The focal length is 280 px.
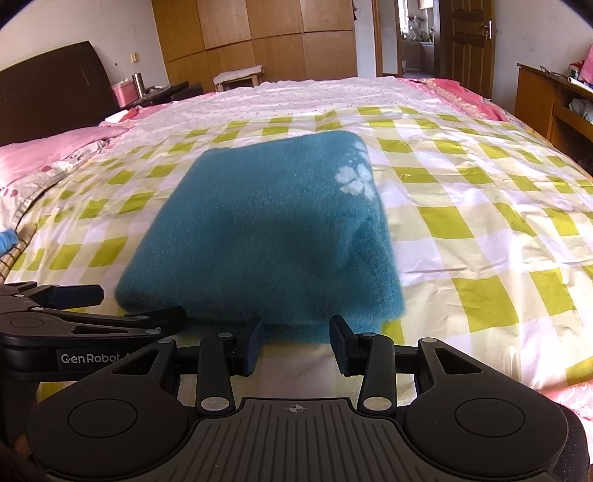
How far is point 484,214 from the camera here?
10.92 inches

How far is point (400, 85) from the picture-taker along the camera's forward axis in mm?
907

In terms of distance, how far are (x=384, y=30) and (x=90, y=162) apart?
3969 mm

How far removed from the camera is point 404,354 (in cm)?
8.6

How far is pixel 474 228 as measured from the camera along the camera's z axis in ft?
0.868

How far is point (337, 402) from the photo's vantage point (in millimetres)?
58

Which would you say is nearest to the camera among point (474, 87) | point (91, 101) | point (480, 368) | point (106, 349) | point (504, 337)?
point (480, 368)

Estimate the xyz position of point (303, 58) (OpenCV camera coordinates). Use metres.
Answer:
(0.055, -1.626, 1.854)

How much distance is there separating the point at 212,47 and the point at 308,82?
1400 mm

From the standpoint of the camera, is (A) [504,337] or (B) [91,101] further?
(B) [91,101]

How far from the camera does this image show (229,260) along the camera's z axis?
0.640 feet

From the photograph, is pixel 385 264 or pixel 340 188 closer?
pixel 385 264

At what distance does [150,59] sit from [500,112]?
98.21 inches

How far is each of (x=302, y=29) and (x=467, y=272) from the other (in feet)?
7.686

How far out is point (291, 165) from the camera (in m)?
0.275

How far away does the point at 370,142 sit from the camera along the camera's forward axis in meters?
0.444

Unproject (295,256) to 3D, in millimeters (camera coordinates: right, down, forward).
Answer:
(-1, 0, 197)

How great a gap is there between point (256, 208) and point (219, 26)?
2.426m

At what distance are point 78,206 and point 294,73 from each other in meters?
2.135

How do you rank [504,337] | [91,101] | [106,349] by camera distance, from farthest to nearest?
[91,101], [504,337], [106,349]

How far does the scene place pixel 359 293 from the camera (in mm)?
174

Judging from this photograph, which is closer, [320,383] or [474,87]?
[320,383]

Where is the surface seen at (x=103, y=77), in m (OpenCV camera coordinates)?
(-1.161, -1.071, 1.081)
